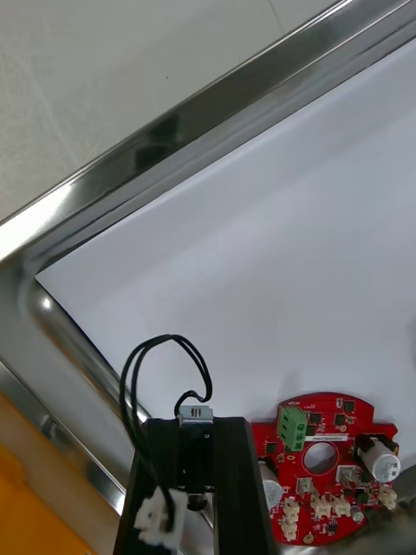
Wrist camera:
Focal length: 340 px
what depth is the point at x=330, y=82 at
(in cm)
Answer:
13.4 cm, roughly.
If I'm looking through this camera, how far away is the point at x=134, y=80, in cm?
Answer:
Looks like 13.2 cm.
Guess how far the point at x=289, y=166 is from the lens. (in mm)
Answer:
The camera is 144 mm from the point at x=289, y=166.
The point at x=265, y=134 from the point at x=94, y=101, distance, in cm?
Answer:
~7.0 cm
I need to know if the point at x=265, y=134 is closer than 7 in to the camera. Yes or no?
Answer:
Yes
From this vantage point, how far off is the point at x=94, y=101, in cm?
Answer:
Roughly 13.3 cm from the viewpoint.
